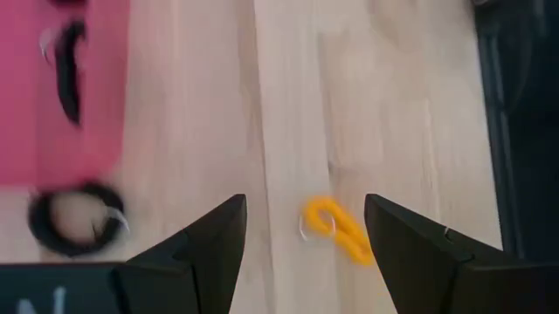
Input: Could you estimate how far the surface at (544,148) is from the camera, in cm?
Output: 25.4 cm
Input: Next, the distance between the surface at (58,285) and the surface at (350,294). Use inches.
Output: 8.0 in
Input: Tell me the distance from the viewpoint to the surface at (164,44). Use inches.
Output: 7.4 in
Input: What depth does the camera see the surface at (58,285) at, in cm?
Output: 3.6 cm
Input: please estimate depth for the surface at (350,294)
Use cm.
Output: 20.5 cm
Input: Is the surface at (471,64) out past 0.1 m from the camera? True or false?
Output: True
